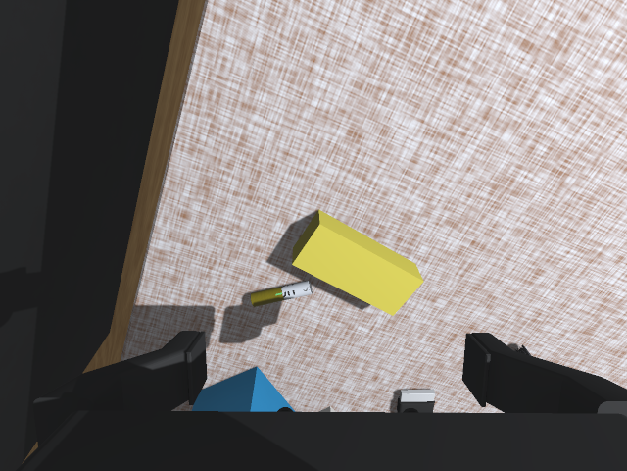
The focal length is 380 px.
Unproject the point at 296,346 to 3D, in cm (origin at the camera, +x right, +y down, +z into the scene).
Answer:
(-1.4, 9.0, 30.7)

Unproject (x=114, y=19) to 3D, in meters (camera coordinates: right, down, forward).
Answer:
(-0.339, -0.368, 0.646)

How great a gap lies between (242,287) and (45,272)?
0.636m

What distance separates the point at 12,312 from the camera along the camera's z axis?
0.651 meters

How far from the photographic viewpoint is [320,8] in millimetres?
199

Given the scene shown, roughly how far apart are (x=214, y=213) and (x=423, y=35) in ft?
0.535

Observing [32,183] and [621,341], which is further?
[32,183]

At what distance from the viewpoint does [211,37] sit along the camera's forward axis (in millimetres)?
204

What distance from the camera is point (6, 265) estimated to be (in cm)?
58.4

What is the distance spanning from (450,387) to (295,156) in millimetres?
243

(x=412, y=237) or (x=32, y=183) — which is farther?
(x=32, y=183)

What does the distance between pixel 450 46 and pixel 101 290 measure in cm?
116.8

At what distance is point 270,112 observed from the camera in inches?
8.75

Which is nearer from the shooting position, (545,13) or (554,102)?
(545,13)

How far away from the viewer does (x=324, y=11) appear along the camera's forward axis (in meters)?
0.199

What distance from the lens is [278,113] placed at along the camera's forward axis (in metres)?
0.223

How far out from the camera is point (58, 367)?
973 mm
